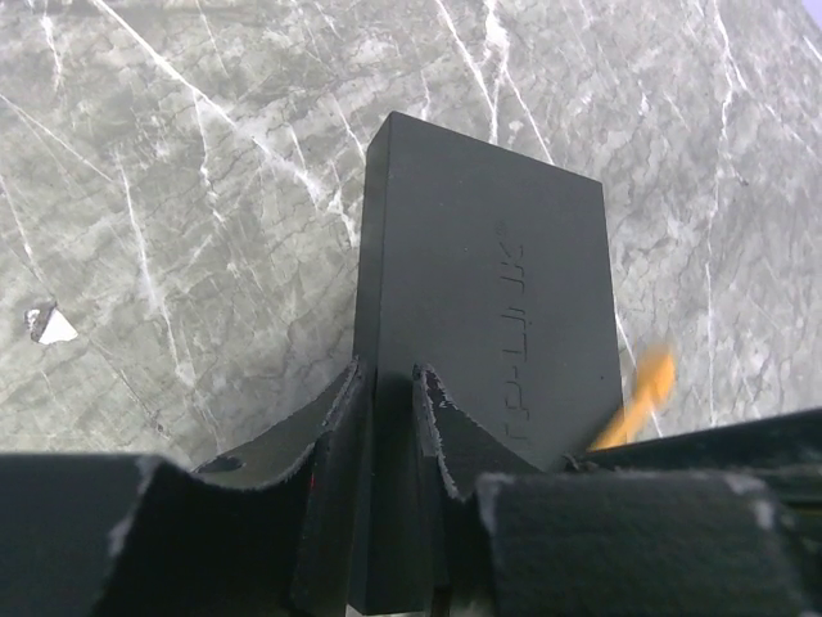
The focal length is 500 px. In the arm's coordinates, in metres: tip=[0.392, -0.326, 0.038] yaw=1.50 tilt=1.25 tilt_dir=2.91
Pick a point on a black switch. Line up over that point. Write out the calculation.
Black switch: pixel (482, 283)
Going straight down, the gripper lands at: (387, 372)
Gap right in the picture ≈ 0.033 m
Gap up in the picture ≈ 0.034 m
Picture right, in the arm's axes = (cos(yaw), sin(yaw)) = (cos(1.50), sin(1.50)) = (0.071, 0.997)
Picture up, in the arm's axes = (-sin(yaw), cos(yaw)) = (-0.997, 0.071)
Move = gap right × picture right + gap up × picture up = 0.033 × (0.071, 0.997) + 0.034 × (-0.997, 0.071) = (-0.032, 0.035) m
Goal = tip + move = (0.392, -0.326) + (-0.032, 0.035) = (0.360, -0.291) m
Distance to move = √((-0.032)² + 0.035²) = 0.047 m
Lined up before moving (within 0.02 m)? 0.047 ≥ 0.02, so no
